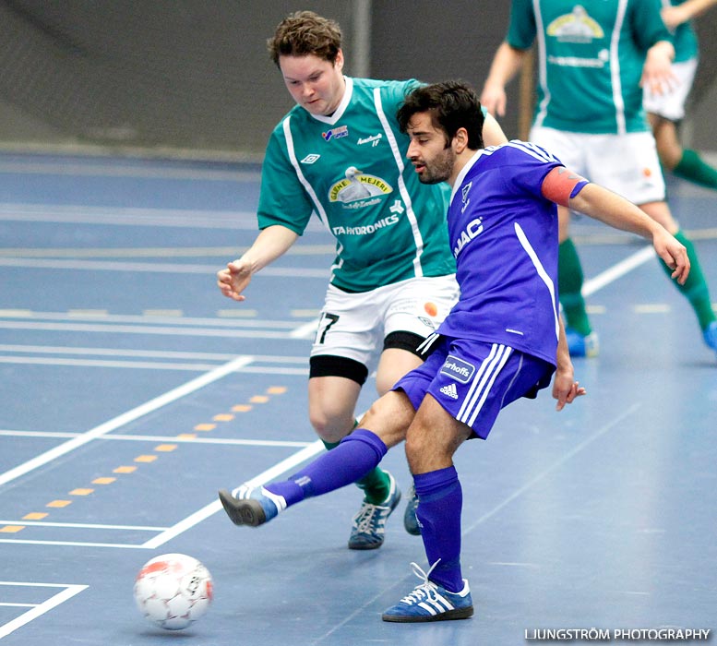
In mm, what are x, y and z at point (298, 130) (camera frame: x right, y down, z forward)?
(-217, -695, 10391)

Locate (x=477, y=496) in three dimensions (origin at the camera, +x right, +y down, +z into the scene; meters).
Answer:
(0.48, 0.70, 11.52)

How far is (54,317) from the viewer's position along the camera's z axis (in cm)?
1920

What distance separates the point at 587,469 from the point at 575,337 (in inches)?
189

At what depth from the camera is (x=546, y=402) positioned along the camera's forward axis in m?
14.9

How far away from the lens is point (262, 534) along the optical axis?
10.7m

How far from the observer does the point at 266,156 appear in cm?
1073

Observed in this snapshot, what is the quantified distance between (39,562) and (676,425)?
15.7 ft

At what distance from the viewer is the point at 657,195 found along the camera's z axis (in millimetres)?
16531

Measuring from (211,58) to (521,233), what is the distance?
103 feet

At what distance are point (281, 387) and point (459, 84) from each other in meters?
6.90

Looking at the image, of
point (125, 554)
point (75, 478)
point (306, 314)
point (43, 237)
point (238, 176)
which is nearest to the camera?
point (125, 554)

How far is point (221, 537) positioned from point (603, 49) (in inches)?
275

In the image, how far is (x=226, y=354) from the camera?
1717 cm

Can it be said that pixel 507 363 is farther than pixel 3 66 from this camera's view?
No

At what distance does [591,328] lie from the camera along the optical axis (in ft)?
57.7

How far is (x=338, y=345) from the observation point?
10.4 meters

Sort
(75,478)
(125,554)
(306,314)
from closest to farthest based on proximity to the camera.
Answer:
1. (125,554)
2. (75,478)
3. (306,314)

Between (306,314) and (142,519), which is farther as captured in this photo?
(306,314)

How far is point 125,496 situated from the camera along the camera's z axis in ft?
37.7

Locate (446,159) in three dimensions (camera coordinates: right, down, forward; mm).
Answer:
(268, -500, 8781)

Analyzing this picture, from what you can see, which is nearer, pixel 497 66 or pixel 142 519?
pixel 142 519

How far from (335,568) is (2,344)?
8031mm
